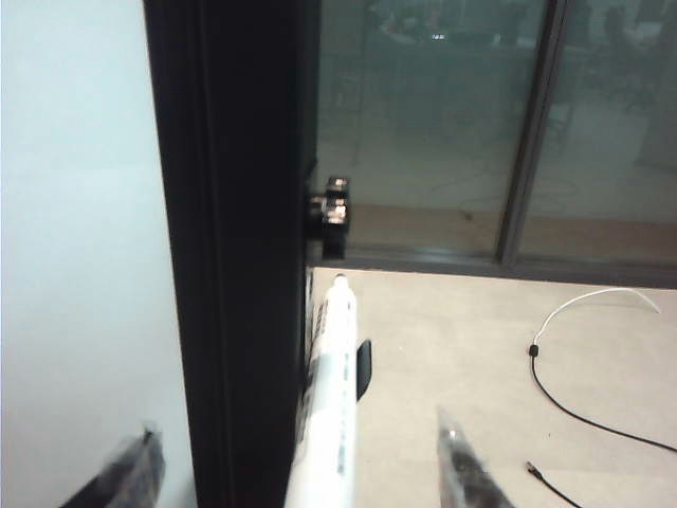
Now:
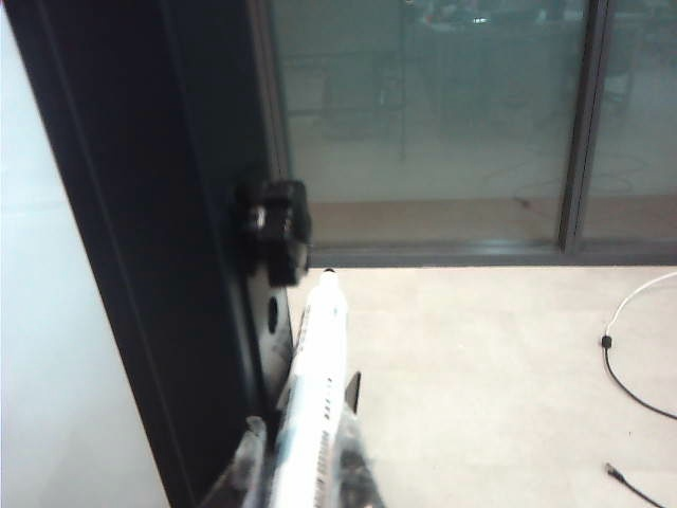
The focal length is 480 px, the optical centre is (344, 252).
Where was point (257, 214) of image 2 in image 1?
[320, 202]
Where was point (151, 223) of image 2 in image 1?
[248, 202]
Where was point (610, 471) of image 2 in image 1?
[530, 469]
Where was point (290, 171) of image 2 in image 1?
hidden
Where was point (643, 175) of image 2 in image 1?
[576, 198]
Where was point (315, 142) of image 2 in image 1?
hidden
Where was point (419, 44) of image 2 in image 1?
[382, 54]
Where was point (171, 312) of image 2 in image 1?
[247, 275]
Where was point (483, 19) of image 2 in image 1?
[442, 36]
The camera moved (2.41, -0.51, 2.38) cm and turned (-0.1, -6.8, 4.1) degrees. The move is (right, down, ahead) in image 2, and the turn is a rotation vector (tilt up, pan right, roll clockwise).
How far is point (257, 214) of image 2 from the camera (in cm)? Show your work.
Same point in image 1: (320, 202)
Lens distortion: small
With the camera's turn undone = (320, 202) rotated by (0.1, 6.8, -4.1) degrees = (373, 201)
Shift in x = 373 − 257 = 116 px
Pixels from centre = 373 − 344 = 29 px
Depth = (focal length × move right − pixels from centre × move ahead) ÷ shift = (480 × 2.41 − 29 × 2.38) ÷ 116 = (1156.8 − 69.02) ÷ 116 = 1087.78 ÷ 116 = 9.4 cm
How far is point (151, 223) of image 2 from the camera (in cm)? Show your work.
Same point in image 1: (248, 202)
Lens distortion: small
With the camera's turn undone = (248, 202) rotated by (0.1, 6.8, -4.1) degrees = (303, 207)
Shift in x = 303 − 151 = 152 px
Pixels from centre = 303 − 344 = -41 px
Depth = (focal length × move right − pixels from centre × move ahead) ÷ shift = (480 × 2.41 − (-41) × 2.38) ÷ 152 = (1156.8 − (-97.58)) ÷ 152 = 1254.38 ÷ 152 = 8.3 cm
